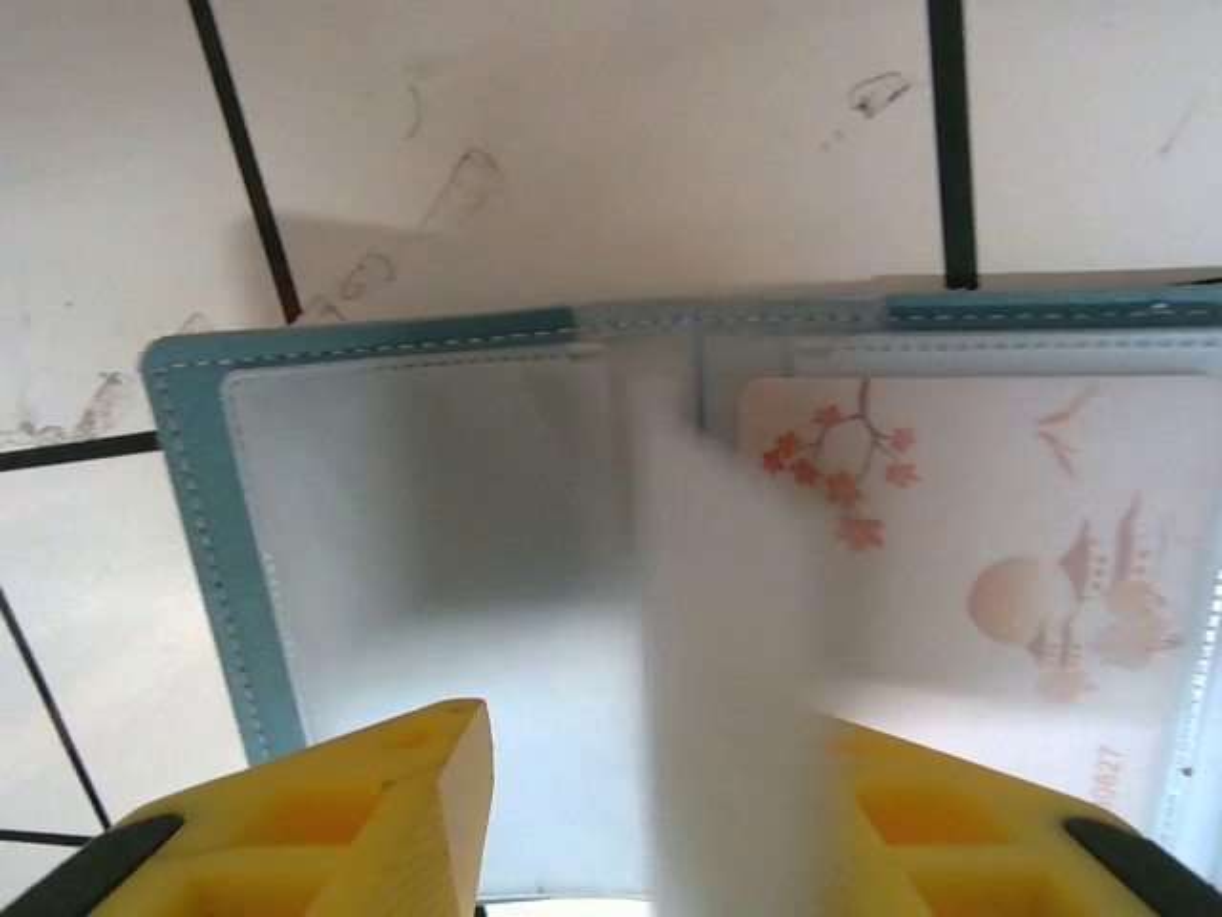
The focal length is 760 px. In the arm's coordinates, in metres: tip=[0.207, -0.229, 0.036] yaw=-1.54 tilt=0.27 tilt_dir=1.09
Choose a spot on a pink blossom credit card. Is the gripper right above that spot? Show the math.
Pink blossom credit card: pixel (1020, 524)
Going straight down, the gripper lands at: (651, 647)
Error right in the picture ≈ 0.048 m
Error up in the picture ≈ 0.024 m
Picture right, in the arm's axes = (cos(yaw), sin(yaw)) = (cos(-1.54), sin(-1.54)) = (0.031, -1.000)
Picture up, in the arm's axes = (-sin(yaw), cos(yaw)) = (1.000, 0.031)
Move = error right × picture right + error up × picture up = 0.048 × (0.031, -1.000) + 0.024 × (1.000, 0.031) = (0.025, -0.047) m
New position = tip + move = (0.207, -0.229) + (0.025, -0.047) = (0.232, -0.276) m
Distance to move = √(0.025² + (-0.047)²) = 0.053 m
Lined up (within 0.02 m)? 0.053 ≥ 0.02, so no
